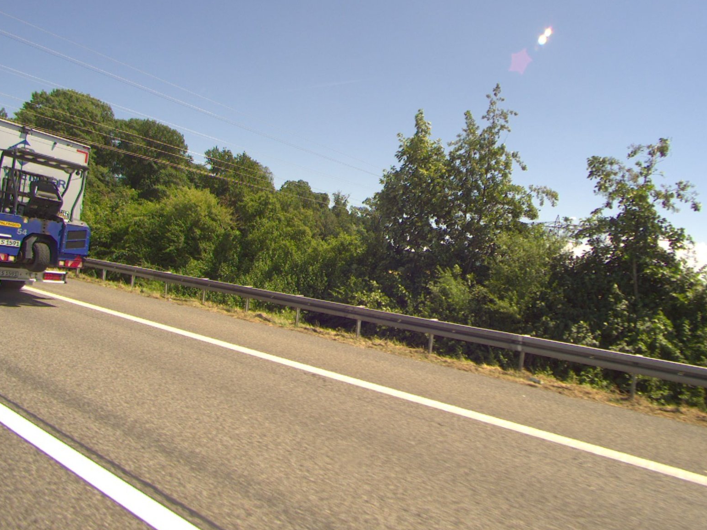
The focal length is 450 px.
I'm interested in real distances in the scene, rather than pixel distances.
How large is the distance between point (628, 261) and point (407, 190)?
638cm

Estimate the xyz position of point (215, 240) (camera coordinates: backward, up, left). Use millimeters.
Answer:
(-19655, 999, 5793)

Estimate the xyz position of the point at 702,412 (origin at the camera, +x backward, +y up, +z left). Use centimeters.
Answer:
(-701, -234, -576)

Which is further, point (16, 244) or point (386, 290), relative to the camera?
point (386, 290)

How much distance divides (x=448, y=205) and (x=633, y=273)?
200 inches

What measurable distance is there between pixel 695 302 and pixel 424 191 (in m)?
7.51

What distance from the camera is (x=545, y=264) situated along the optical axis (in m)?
11.8

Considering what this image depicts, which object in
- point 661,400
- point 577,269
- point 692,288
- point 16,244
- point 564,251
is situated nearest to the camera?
point 16,244

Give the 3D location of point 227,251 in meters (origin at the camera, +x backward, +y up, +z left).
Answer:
(-19.56, 0.54, 5.29)

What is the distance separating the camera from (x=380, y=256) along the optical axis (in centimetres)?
1546

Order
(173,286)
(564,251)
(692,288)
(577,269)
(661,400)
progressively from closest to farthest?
(661,400), (692,288), (577,269), (564,251), (173,286)

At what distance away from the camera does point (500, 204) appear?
13.1 m

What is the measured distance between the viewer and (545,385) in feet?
26.2

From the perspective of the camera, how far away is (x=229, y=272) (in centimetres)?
1798

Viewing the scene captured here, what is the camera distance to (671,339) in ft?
30.3

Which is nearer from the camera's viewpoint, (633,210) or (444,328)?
(444,328)

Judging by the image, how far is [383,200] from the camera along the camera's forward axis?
14.1 metres

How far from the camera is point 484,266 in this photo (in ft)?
42.9

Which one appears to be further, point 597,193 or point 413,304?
point 413,304

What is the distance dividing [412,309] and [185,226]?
478 inches

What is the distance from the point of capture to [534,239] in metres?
11.6

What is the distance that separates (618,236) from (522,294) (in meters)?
2.61

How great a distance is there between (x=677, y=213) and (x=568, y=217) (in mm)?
2392
